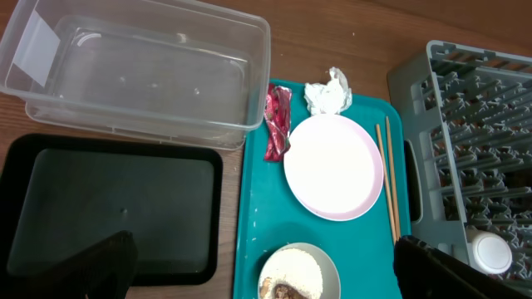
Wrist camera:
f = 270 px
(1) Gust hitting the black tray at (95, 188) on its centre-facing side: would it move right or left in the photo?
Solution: Left.
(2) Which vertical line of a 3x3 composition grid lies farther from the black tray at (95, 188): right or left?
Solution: Right.
